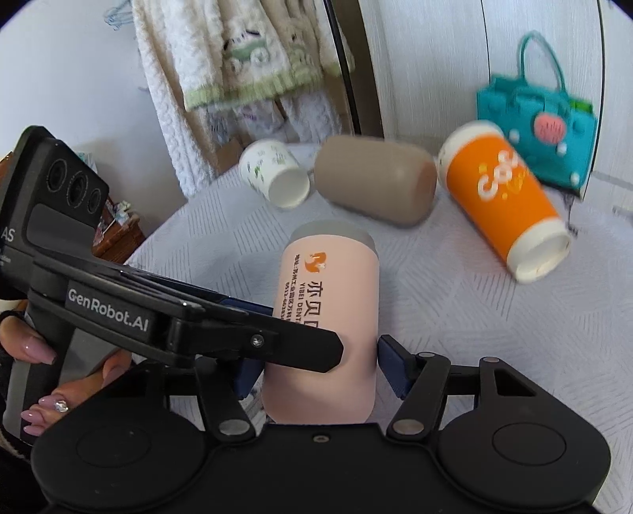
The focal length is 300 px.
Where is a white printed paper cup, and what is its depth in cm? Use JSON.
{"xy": [277, 174], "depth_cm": 30.2}
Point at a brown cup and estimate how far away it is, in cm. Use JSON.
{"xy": [376, 182], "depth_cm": 24.9}
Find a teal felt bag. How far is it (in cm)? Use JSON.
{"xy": [542, 131], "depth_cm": 43.1}
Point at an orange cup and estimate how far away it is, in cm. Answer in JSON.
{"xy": [506, 206], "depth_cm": 18.8}
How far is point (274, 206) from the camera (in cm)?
34.3
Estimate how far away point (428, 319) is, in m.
0.198
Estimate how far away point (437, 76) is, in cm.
64.5
